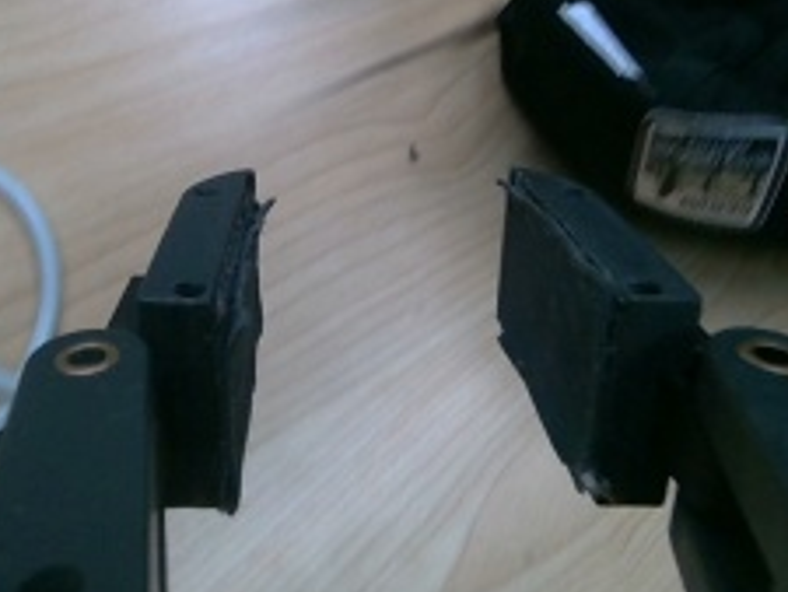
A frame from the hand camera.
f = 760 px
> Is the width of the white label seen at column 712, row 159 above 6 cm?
no
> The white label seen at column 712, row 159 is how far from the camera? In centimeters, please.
18
